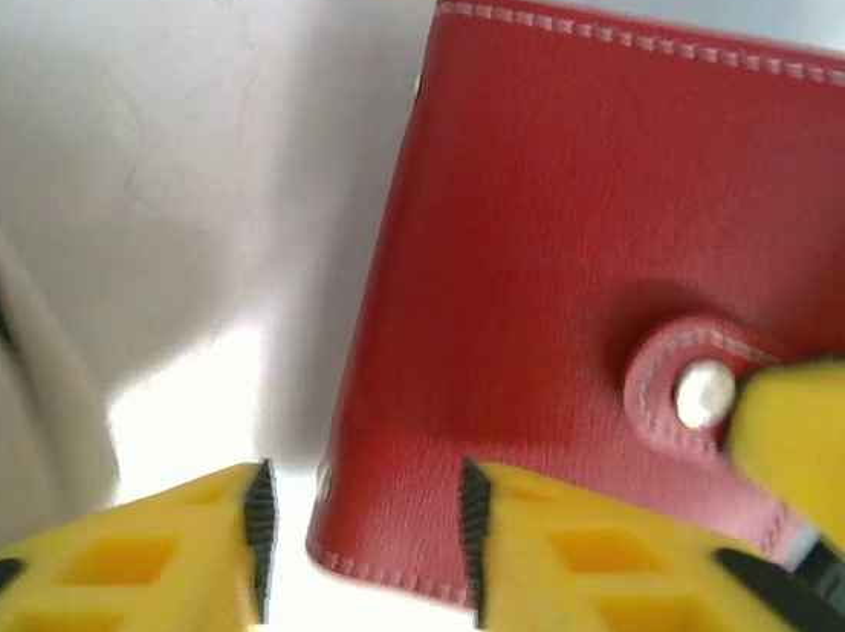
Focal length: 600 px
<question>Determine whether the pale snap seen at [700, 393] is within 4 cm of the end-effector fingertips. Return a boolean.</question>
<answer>False</answer>
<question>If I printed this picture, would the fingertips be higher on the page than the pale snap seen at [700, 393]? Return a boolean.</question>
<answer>False</answer>
